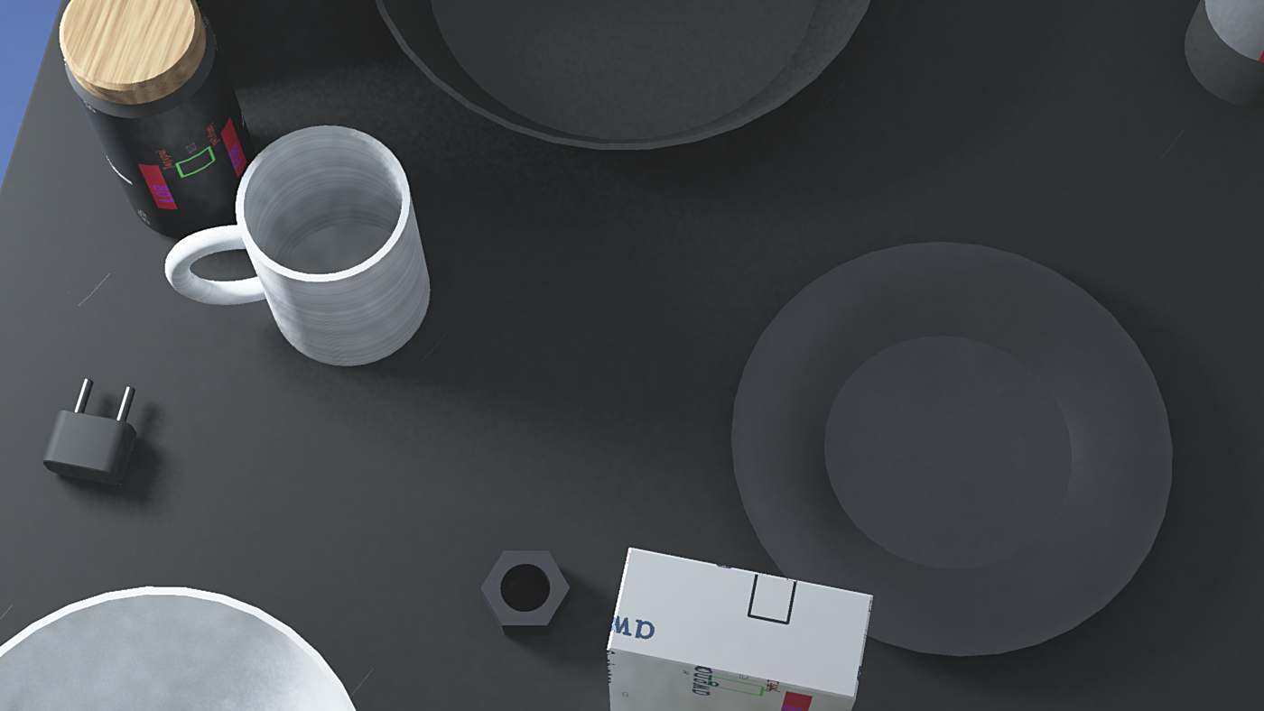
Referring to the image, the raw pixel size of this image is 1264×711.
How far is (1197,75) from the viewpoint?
0.997 m

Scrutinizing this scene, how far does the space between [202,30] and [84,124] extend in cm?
16.0

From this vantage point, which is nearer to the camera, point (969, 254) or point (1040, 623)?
point (1040, 623)

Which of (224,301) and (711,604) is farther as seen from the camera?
(224,301)

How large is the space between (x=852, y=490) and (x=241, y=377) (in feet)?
0.891

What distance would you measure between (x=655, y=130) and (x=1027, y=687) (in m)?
0.301

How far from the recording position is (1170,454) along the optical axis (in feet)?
2.996

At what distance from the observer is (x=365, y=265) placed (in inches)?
34.05

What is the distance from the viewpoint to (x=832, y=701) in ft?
2.355

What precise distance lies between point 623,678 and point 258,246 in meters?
0.274

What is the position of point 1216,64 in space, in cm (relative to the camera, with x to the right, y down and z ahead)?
(26.6, -13.2, 97.7)

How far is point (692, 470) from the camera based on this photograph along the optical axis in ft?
3.043

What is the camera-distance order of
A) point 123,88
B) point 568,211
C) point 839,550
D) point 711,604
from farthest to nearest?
point 568,211 > point 839,550 > point 123,88 > point 711,604

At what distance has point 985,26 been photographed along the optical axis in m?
1.010

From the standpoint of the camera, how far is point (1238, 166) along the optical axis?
98.2cm

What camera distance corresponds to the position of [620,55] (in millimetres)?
1000

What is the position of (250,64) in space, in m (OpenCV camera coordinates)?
(-0.178, -0.136, 1.004)
